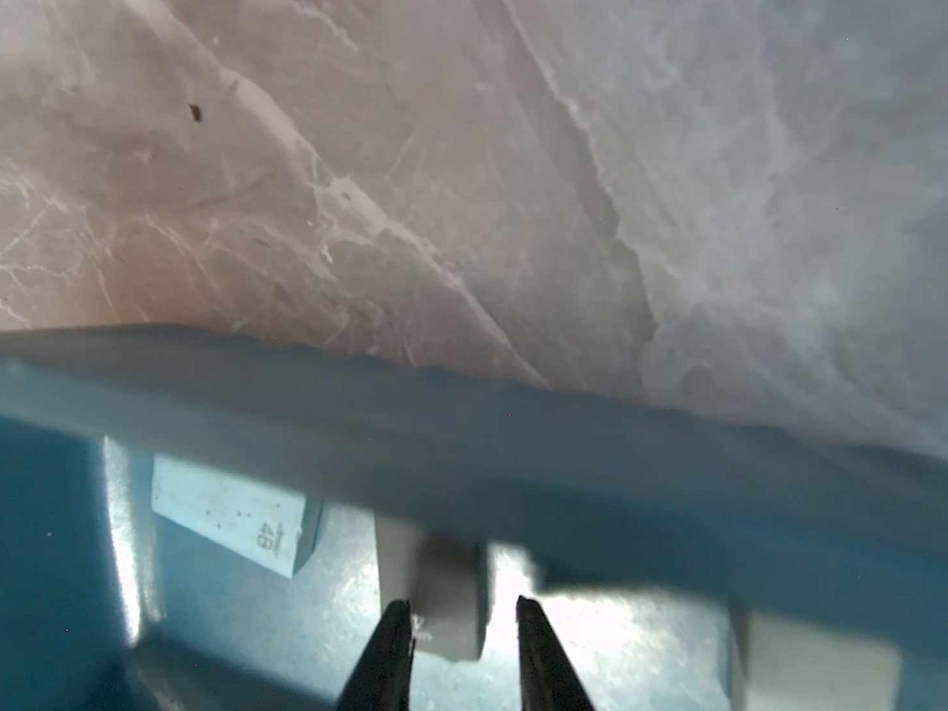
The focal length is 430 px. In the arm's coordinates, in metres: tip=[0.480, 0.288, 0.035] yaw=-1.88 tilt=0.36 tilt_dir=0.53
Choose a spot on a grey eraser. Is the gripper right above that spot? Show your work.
Grey eraser: at (447, 595)
Spot straight below the gripper: (469, 619)
Error right in the picture ≈ -0.006 m
Error up in the picture ≈ 0.004 m
Picture right, in the arm's axes = (cos(yaw), sin(yaw)) = (cos(-1.88), sin(-1.88)) = (-0.304, -0.953)
Picture up, in the arm's axes = (-sin(yaw), cos(yaw)) = (0.953, -0.304)
Move = error right × picture right + error up × picture up = -0.006 × (-0.304, -0.953) + 0.004 × (0.953, -0.304) = (0.006, 0.005) m
New position = tip + move = (0.480, 0.288) + (0.006, 0.005) = (0.486, 0.293) m
Length of the move = √(0.006² + 0.005²) = 0.008 m
Lined up (within 0.02 m)? 0.008 < 0.02, so yes
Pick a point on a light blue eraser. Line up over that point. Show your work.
Light blue eraser: at (235, 517)
Spot straight below the gripper: (469, 619)
Error right in the picture ≈ -0.061 m
Error up in the picture ≈ 0.014 m
Picture right, in the arm's axes = (cos(yaw), sin(yaw)) = (cos(-1.88), sin(-1.88)) = (-0.304, -0.953)
Picture up, in the arm's axes = (-sin(yaw), cos(yaw)) = (0.953, -0.304)
Move = error right × picture right + error up × picture up = -0.061 × (-0.304, -0.953) + 0.014 × (0.953, -0.304) = (0.032, 0.054) m
New position = tip + move = (0.480, 0.288) + (0.032, 0.054) = (0.512, 0.342) m
Length of the move = √(0.032² + 0.054²) = 0.063 m
Already lined up (within 0.02 m)? 0.063 ≥ 0.02, so no
